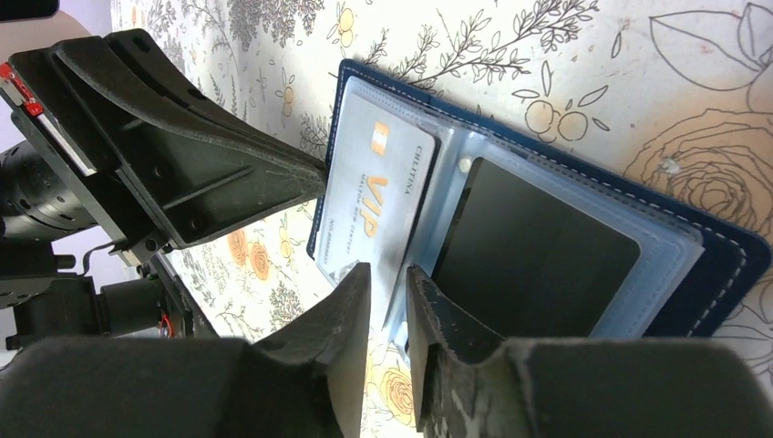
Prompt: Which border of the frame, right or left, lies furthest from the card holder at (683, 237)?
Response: left

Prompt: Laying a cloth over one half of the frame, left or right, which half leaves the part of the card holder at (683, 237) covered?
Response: right

